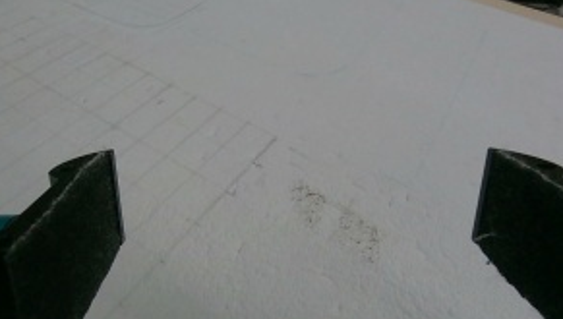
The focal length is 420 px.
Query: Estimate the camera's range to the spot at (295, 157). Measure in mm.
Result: Close to 229 millimetres.
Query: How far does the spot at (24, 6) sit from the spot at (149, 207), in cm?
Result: approx 22.6 centimetres
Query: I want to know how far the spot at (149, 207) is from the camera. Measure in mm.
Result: I'd estimate 195 millimetres.
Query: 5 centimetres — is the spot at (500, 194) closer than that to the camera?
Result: No
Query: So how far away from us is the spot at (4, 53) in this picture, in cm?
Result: Approximately 26.6 centimetres.
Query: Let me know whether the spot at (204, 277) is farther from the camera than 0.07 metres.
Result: Yes
